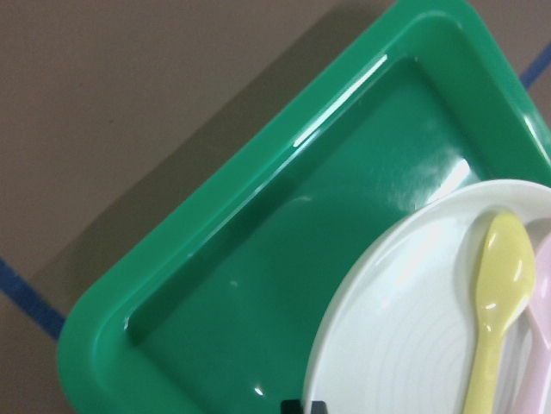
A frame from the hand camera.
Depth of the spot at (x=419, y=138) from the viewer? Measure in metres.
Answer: 0.236 m
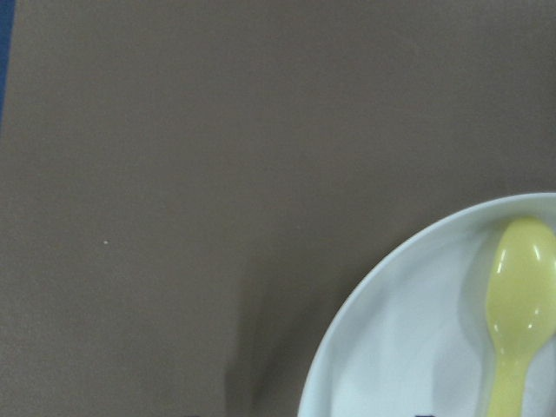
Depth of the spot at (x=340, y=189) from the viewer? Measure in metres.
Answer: 0.160 m
